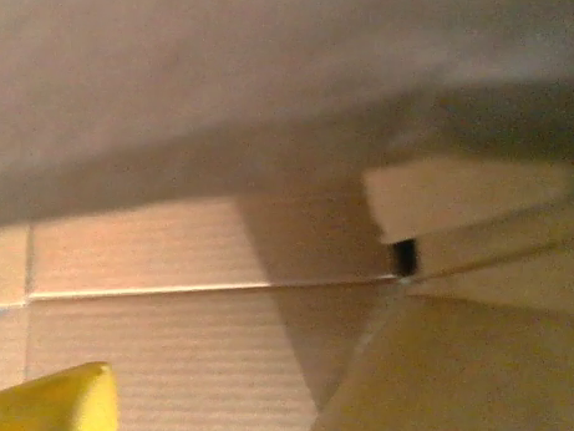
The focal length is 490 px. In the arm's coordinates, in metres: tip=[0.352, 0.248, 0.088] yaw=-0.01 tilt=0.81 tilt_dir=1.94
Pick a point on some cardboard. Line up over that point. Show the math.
Cardboard: pixel (229, 371)
Where the gripper would land: (325, 371)
Offset right in the image ≈ -0.034 m
Offset up in the image ≈ 0.000 m
Image right, in the arm's axes = (cos(yaw), sin(yaw)) = (cos(-0.01), sin(-0.01)) = (1.000, -0.010)
Image up, in the arm's axes = (-sin(yaw), cos(yaw)) = (0.010, 1.000)
Move = offset right · image right + offset up · image up = -0.034 · (1.000, -0.010) + 0.000 · (0.010, 1.000) = (-0.034, 0.000) m
Goal = tip + move = (0.352, 0.248) + (-0.034, 0.000) = (0.318, 0.248) m
Distance to move = √((-0.034)² + 0.000²) = 0.034 m
Lined up before moving (within 0.02 m)? 0.034 ≥ 0.02, so no
